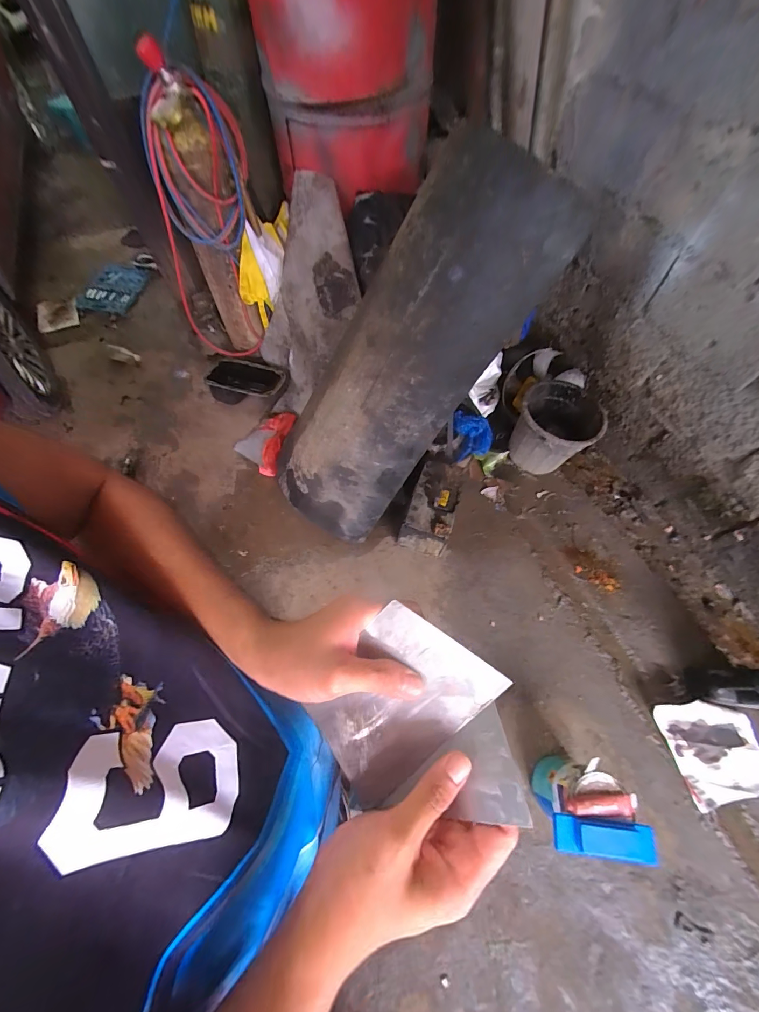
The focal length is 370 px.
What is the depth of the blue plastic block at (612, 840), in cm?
85.3
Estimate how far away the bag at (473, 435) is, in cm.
146.3
